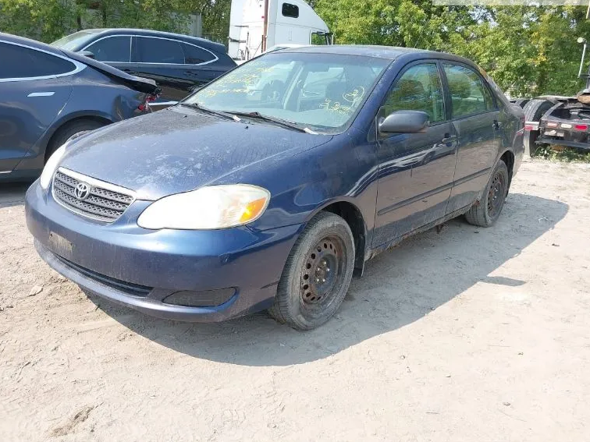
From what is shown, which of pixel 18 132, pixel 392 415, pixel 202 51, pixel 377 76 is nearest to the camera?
pixel 392 415

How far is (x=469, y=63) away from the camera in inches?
202

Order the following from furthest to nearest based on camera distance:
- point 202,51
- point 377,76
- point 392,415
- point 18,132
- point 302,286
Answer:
1. point 202,51
2. point 18,132
3. point 377,76
4. point 302,286
5. point 392,415

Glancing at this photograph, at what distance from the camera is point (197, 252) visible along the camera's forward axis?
2651 mm

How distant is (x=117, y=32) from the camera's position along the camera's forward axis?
8017mm

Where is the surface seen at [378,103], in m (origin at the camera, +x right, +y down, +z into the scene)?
(0.58, -0.81, 3.68)

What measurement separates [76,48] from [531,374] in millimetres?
7226

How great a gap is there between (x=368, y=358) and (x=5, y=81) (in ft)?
14.3

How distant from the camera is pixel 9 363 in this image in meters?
2.80

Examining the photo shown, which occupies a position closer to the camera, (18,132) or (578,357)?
(578,357)

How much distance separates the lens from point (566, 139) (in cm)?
960

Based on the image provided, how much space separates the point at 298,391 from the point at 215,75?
7289 millimetres

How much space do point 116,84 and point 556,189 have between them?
19.9 ft

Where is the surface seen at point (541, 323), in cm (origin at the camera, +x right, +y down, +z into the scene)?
(169, 70, 373)

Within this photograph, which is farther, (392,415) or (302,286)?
(302,286)

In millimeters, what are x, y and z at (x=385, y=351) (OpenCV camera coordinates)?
(537, 777, 3222)

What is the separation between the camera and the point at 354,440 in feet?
8.12

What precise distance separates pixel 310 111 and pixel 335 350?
1.64 meters

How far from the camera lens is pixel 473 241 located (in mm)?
5287

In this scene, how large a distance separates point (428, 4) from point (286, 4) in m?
4.89

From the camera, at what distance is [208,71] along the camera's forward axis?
8990 millimetres

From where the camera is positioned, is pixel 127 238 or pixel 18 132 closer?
pixel 127 238

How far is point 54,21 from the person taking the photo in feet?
51.1
